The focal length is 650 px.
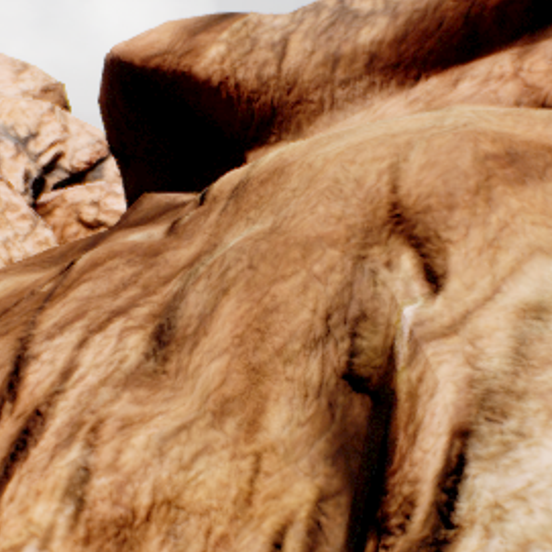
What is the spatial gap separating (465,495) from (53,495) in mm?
2590

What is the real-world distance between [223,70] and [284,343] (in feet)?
11.3

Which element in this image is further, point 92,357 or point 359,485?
point 92,357

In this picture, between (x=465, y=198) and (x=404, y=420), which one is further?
(x=465, y=198)

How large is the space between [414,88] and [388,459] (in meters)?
4.34

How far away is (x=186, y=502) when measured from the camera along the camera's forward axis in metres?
4.01

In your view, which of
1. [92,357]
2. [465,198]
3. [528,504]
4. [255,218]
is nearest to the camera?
[528,504]

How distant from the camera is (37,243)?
3380 cm

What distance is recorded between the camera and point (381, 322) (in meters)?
4.08

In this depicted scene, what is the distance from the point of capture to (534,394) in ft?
10.5

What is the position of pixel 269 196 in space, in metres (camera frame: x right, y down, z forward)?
(-0.06, -0.63, 5.27)

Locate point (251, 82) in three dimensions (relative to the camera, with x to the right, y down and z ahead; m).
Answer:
(-0.26, -1.93, 6.59)

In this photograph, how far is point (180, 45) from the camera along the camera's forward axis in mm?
6606

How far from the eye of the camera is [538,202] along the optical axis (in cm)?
434

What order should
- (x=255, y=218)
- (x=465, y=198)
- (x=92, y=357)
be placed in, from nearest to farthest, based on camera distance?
(x=465, y=198), (x=92, y=357), (x=255, y=218)

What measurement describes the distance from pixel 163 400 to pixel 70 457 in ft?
2.27

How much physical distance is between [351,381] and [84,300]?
2.38m

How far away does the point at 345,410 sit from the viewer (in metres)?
3.96

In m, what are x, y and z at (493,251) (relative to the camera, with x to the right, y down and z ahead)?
(1.34, -0.15, 4.09)

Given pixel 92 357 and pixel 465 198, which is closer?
pixel 465 198

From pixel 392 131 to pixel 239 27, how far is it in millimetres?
2453

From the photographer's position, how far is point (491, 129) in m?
4.90

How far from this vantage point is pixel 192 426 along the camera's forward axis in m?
4.14
